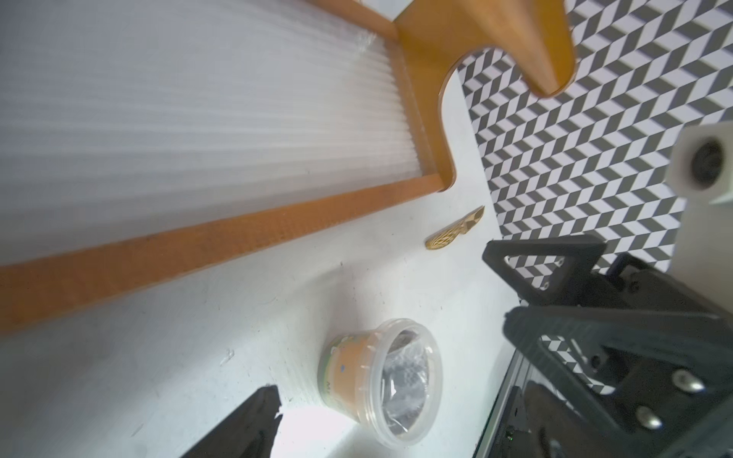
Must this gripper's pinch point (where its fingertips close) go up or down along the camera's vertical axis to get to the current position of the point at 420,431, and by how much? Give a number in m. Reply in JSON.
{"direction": "down", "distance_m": 0.066}

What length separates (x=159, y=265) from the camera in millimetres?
116

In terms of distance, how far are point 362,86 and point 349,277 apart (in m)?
0.192

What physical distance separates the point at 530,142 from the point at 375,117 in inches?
14.31

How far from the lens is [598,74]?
1.367 feet

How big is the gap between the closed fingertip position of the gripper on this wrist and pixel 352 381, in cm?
7.1

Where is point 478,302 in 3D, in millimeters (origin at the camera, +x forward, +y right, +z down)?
(416, 149, 89)

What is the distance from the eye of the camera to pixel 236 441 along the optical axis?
2.80 inches

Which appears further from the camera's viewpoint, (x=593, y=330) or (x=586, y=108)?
(x=586, y=108)

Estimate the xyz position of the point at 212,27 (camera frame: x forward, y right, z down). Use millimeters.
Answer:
(168, -113, -133)

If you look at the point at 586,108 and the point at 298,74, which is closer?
the point at 298,74

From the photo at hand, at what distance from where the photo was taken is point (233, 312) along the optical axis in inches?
5.99

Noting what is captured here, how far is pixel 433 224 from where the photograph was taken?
34.6cm

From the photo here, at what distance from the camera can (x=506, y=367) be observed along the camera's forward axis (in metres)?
0.455

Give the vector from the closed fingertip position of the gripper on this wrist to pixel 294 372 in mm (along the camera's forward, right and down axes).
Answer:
(78, -62, 31)

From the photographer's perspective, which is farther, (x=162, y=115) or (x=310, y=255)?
(x=310, y=255)

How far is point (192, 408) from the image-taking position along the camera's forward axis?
130 millimetres

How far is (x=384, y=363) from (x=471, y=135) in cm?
49.8

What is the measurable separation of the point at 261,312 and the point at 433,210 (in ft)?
0.825

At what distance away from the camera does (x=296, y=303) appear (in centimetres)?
18.3

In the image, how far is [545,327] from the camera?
11.7 centimetres

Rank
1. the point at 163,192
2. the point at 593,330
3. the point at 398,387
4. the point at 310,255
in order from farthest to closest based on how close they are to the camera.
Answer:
the point at 310,255 → the point at 398,387 → the point at 163,192 → the point at 593,330

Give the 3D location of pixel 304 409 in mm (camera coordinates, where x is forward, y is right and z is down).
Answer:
(174, -56, 105)

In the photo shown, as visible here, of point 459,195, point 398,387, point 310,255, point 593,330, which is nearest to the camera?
point 593,330

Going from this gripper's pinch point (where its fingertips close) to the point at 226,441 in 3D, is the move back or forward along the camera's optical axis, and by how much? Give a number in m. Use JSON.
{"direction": "back", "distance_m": 0.027}

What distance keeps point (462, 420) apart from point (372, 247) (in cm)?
23.8

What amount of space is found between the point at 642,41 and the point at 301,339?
592 millimetres
